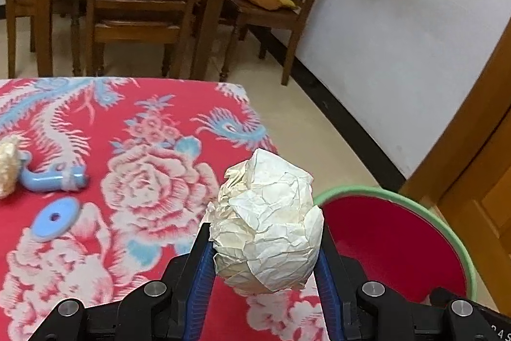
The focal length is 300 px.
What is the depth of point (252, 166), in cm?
10.6
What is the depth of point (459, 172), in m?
1.129
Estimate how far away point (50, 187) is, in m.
0.205
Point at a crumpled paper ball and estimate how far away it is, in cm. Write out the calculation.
Pixel: (267, 225)
Opposite edges: (210, 230), (321, 211)
Size in pixels = √((321 − 210)² + (230 − 211)²) = 113 px
Real size ≈ 3.7 cm
Depth = focal length × real size ÷ size in pixels = 300 × 3.7 ÷ 113 = 9.8 cm
